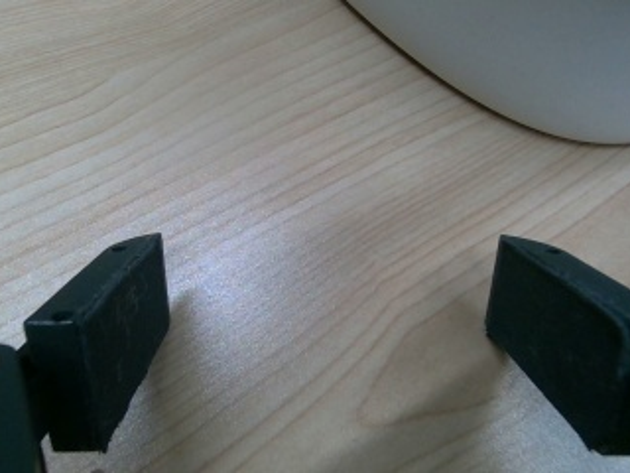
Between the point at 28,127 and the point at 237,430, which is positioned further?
the point at 28,127

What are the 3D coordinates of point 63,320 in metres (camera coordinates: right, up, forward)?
(-0.036, -0.012, 0.058)

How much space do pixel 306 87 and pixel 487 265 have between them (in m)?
0.077

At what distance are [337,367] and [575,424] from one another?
0.045 m

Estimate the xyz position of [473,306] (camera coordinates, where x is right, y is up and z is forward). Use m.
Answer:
(0.038, -0.017, 0.105)

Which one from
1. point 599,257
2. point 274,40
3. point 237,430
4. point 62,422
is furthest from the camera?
point 274,40

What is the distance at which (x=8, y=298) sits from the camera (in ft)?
0.322

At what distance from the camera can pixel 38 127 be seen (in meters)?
0.124

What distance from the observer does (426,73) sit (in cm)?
14.5

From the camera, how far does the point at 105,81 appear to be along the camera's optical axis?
13.5 cm

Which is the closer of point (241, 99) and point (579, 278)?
point (579, 278)

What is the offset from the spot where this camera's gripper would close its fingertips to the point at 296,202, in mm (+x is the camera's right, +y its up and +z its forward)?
(-7, 17, 3)

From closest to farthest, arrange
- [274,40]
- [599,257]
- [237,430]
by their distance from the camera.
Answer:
[237,430]
[599,257]
[274,40]

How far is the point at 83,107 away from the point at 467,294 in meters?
0.125

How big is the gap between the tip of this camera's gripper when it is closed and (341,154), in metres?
0.034

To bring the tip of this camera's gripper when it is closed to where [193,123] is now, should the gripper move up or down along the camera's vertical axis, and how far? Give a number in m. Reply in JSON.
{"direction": "up", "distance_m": 0.042}

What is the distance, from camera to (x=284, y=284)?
0.344 ft

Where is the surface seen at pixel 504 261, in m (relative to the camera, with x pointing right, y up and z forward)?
(0.037, -0.005, 0.086)

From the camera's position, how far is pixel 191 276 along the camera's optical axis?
4.11 inches

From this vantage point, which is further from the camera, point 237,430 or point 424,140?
point 424,140

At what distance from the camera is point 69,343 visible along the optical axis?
5.8 cm

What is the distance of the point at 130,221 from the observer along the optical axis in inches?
4.36

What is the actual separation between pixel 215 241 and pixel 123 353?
4.5 cm

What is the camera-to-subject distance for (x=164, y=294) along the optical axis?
0.085m

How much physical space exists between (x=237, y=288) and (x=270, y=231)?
0.018m

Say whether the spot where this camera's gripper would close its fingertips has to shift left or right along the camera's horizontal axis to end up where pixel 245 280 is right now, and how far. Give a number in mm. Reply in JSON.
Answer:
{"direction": "left", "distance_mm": 19}

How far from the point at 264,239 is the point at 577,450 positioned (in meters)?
0.082
